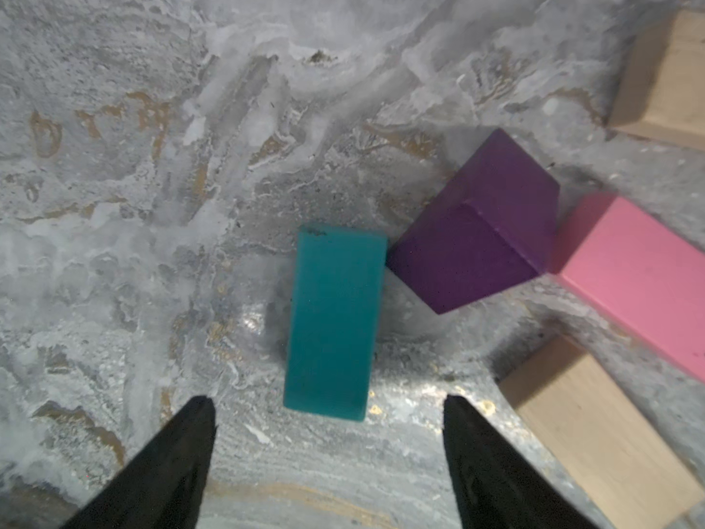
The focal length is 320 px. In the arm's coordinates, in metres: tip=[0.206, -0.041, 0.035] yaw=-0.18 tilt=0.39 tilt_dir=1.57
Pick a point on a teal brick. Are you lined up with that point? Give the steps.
Teal brick: pixel (330, 318)
Where the gripper would land: (332, 387)
Gap right in the picture ≈ 0.000 m
Gap up in the picture ≈ 0.022 m
Picture right, in the arm's axes = (cos(yaw), sin(yaw)) = (cos(-0.18), sin(-0.18)) = (0.984, -0.179)
Picture up, in the arm's axes = (-sin(yaw), cos(yaw)) = (0.179, 0.984)
Move = gap right * picture right + gap up * picture up = 0.000 * (0.984, -0.179) + 0.022 * (0.179, 0.984) = (0.004, 0.022) m
Goal = tip + move = (0.206, -0.041) + (0.004, 0.022) = (0.210, -0.019) m
Distance to move = sqrt(0.004^2 + 0.022^2) = 0.022 m
Lined up (within 0.02 m)? 0.022 >= 0.02, so no
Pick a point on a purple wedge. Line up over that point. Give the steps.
Purple wedge: pixel (475, 229)
Where the gripper would land: (332, 387)
Gap right in the picture ≈ 0.041 m
Gap up in the picture ≈ 0.051 m
Picture right, in the arm's axes = (cos(yaw), sin(yaw)) = (cos(-0.18), sin(-0.18)) = (0.984, -0.179)
Picture up, in the arm's axes = (-sin(yaw), cos(yaw)) = (0.179, 0.984)
Move = gap right * picture right + gap up * picture up = 0.041 * (0.984, -0.179) + 0.051 * (0.179, 0.984) = (0.049, 0.043) m
Goal = tip + move = (0.206, -0.041) + (0.049, 0.043) = (0.255, 0.002) m
Distance to move = sqrt(0.049^2 + 0.043^2) = 0.065 m
Lined up before moving (within 0.02 m)? 0.065 >= 0.02, so no
